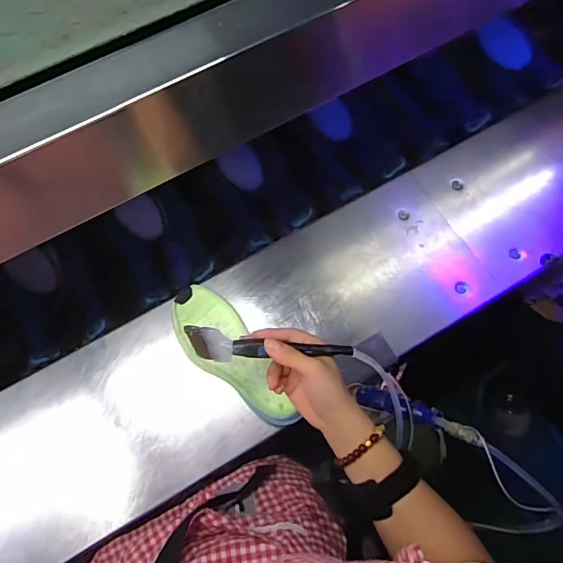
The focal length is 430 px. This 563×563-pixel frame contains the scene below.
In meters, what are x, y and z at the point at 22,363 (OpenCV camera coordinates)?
(-0.406, 0.128, 0.651)

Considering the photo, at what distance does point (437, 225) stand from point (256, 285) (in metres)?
0.305

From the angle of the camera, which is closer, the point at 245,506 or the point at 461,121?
the point at 245,506

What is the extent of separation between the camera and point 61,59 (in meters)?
0.257

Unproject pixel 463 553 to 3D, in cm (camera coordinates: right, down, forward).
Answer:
(15.6, 23.4, 40.1)

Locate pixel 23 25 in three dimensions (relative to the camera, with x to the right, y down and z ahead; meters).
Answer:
(-0.172, -0.171, 0.263)

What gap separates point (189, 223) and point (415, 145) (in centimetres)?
43.6

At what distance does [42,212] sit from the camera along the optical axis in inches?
22.76

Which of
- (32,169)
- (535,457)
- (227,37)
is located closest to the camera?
(227,37)

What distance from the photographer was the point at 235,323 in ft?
2.018

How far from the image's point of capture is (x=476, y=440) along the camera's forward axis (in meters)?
0.452

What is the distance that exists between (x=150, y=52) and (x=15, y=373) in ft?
1.935

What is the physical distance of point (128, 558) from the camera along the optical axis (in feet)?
1.668

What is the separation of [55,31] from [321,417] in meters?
0.399

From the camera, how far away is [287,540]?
1.555ft

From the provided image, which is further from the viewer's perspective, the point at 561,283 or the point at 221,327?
the point at 561,283

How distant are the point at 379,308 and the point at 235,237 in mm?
271

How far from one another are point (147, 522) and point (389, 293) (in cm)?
46.6

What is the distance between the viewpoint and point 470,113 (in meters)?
0.804

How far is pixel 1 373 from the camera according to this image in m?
0.648

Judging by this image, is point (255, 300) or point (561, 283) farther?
point (561, 283)

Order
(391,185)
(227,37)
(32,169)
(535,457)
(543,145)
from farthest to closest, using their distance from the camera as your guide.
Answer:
1. (535,457)
2. (543,145)
3. (391,185)
4. (32,169)
5. (227,37)

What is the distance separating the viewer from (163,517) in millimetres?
601
